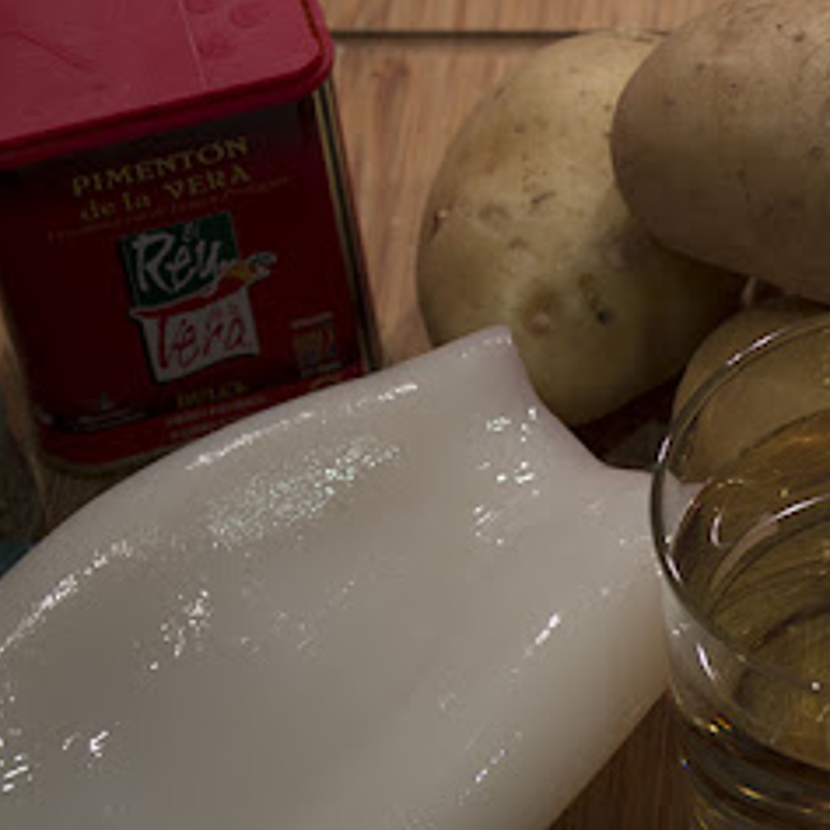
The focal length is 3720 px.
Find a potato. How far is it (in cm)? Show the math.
Pixel: (562, 236)
Opposite edges: (513, 71), (611, 411)
Apparent size = sqrt((611 - 513)^2 + (411 - 71)^2) = 354 px
Real size ≈ 5.4 cm
Distance = focal length * real size / apparent size = 3720 * 5.4 / 354 = 56.7 cm
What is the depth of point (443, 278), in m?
0.57
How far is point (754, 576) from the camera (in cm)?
52.0
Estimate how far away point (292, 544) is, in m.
0.52
